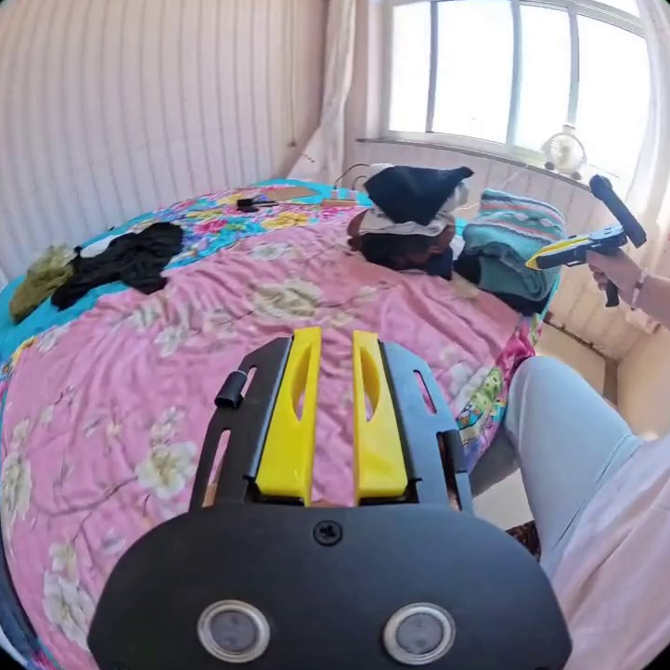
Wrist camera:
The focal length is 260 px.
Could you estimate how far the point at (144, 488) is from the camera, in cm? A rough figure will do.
around 26 cm
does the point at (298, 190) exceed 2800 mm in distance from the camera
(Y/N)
N
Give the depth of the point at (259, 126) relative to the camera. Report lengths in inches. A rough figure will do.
around 63 in
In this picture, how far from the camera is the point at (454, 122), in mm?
around 1454 mm
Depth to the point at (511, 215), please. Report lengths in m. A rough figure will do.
around 0.63 m
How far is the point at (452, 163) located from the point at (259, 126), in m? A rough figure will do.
around 1.47 m
